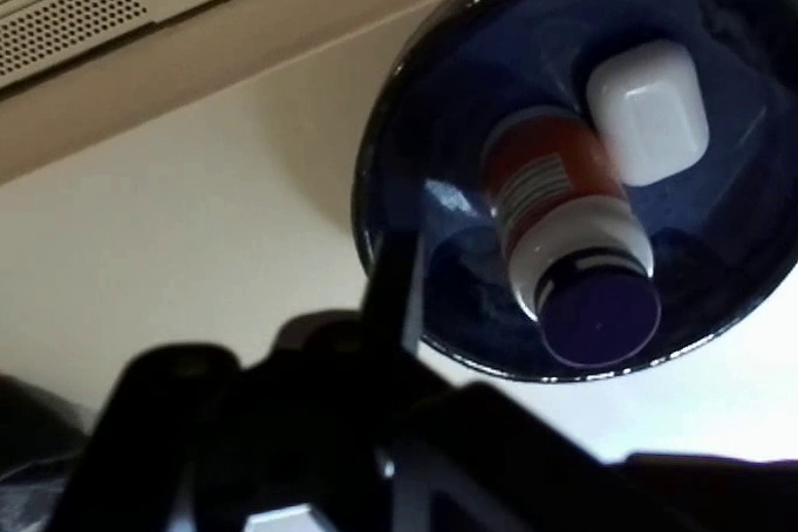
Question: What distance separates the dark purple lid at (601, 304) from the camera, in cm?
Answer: About 27.6 cm.

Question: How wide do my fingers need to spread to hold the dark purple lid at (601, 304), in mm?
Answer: About 39 mm.

